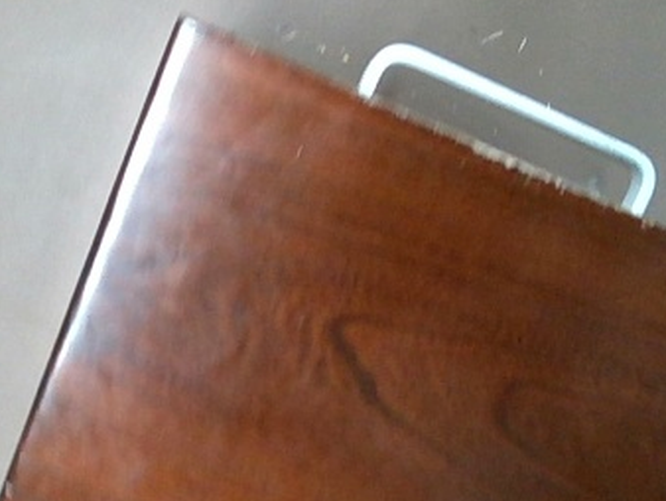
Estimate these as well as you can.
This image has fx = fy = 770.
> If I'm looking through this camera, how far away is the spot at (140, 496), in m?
Approximately 0.355 metres.
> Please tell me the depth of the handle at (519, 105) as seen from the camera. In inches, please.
Approximately 22.2 inches.
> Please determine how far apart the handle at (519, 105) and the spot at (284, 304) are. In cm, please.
Approximately 29.3 centimetres.
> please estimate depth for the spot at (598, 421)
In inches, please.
Approximately 14.9 inches.
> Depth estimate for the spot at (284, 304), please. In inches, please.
Approximately 13.7 inches.
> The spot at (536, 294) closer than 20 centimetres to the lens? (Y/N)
N.
